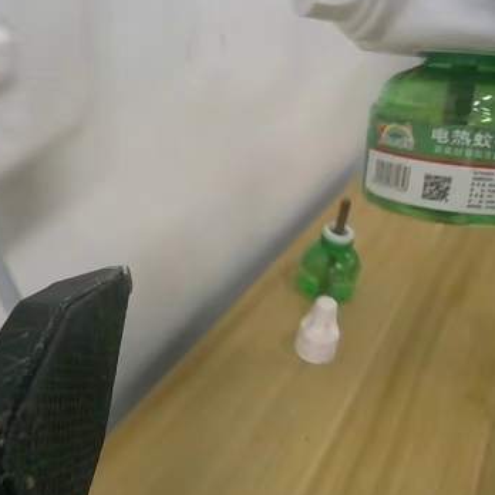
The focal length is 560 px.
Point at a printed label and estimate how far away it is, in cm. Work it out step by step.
Position in the image: (457, 188)
Edges: (448, 211), (454, 163)
Apparent size = sqrt((454 - 448)**2 + (211 - 163)**2) = 48 px
True size ~ 1.2 cm
Distance = focal length * true size / apparent size = 560 * 1.2 / 48 = 14.0 cm
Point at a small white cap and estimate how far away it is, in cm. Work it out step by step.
Position in the image: (319, 332)
Edges: (311, 361), (330, 297)
Apparent size = sqrt((330 - 311)**2 + (361 - 297)**2) = 67 px
True size ~ 4.1 cm
Distance = focal length * true size / apparent size = 560 * 4.1 / 67 = 34.3 cm
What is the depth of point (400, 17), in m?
0.119
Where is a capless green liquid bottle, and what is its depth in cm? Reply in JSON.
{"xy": [457, 132], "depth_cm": 13.0}
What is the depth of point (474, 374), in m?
0.336
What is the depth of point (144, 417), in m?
0.286
